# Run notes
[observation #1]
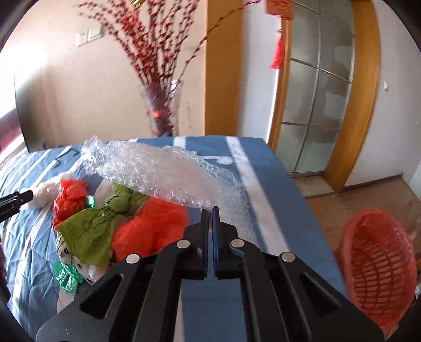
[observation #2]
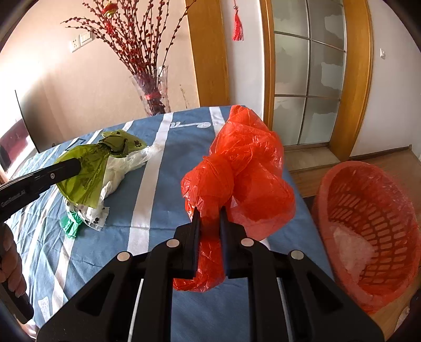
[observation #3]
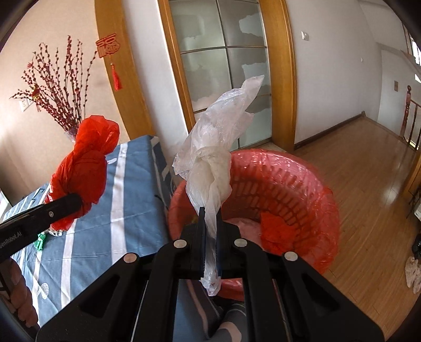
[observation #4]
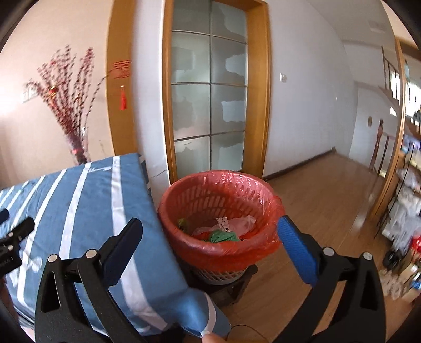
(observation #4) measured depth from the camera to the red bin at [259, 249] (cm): 26.2
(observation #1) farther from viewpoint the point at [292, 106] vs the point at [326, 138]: point at [326, 138]
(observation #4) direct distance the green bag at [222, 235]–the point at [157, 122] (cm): 86.6
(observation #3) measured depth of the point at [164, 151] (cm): 102.9
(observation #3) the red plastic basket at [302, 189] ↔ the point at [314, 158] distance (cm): 144.2
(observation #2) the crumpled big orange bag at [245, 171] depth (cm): 12.4
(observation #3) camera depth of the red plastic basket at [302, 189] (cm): 29.2
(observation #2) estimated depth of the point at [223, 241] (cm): 8.2
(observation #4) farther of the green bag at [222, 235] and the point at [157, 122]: point at [157, 122]
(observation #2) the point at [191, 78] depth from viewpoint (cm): 71.8
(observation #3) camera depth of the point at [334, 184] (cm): 110.3
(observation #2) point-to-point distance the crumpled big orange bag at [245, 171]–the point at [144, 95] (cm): 48.2
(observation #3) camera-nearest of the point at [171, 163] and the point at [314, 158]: point at [171, 163]
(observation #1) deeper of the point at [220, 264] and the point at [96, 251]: point at [96, 251]
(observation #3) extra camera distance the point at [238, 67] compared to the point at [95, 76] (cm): 57.8
